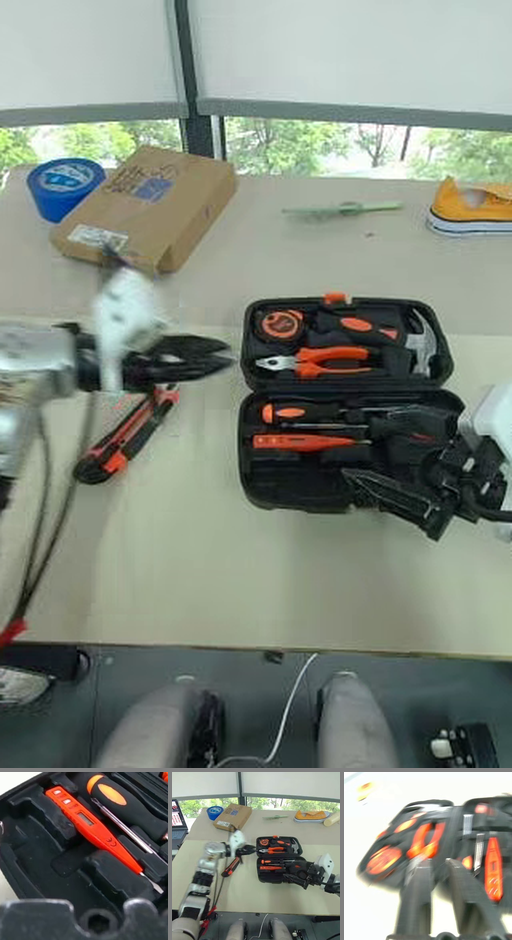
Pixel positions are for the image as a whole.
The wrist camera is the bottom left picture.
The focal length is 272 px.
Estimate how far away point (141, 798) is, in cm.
23.5
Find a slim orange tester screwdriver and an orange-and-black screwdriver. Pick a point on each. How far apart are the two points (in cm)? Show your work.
Slim orange tester screwdriver: pixel (84, 823), depth ≈ 21.6 cm
Orange-and-black screwdriver: pixel (125, 806), depth ≈ 22.5 cm
Difference across the image ≈ 3.7 cm
Depth difference = 22.5 - 21.6 = 0.9 cm
Straight-line distance = √(difference across the image² + depth difference²) = √(3.7² + 0.9²) = 3.8 cm
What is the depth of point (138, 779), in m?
0.240
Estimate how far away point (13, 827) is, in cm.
22.5
